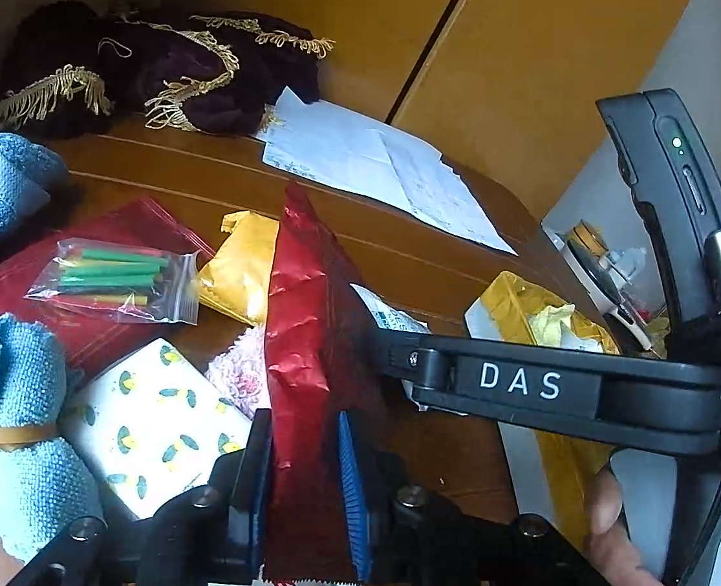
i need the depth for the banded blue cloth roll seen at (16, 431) Looks like 2.8 in.
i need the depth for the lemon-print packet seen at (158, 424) Looks like 4.4 in.
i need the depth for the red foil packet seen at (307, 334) Looks like 5.3 in.
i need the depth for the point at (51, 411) Looks like 3.2 in.
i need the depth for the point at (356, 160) Looks like 16.7 in.
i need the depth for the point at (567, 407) Looks like 3.2 in.
